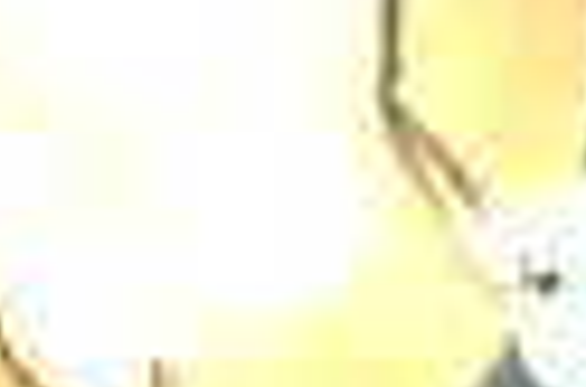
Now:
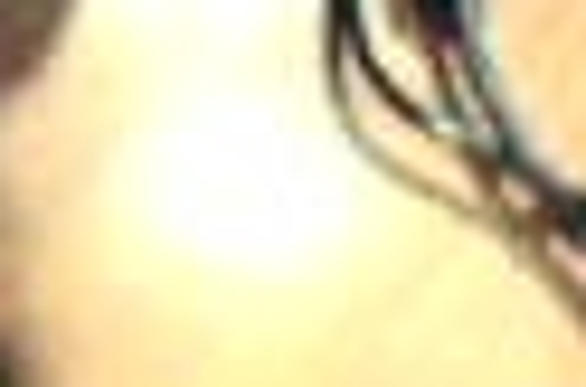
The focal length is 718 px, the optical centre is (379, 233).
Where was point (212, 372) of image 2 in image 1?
out of view
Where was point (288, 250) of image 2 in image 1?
out of view
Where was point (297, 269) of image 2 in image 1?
out of view
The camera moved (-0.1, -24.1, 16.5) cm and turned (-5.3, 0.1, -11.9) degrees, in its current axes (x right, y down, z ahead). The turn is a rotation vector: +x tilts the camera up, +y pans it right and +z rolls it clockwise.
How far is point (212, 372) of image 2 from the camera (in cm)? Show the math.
Same point in image 1: out of view, so can't triangulate
Estimated depth ≈ 11.7 cm
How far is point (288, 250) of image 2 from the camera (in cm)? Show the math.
Same point in image 1: out of view, so can't triangulate
Estimated depth ≈ 12.0 cm
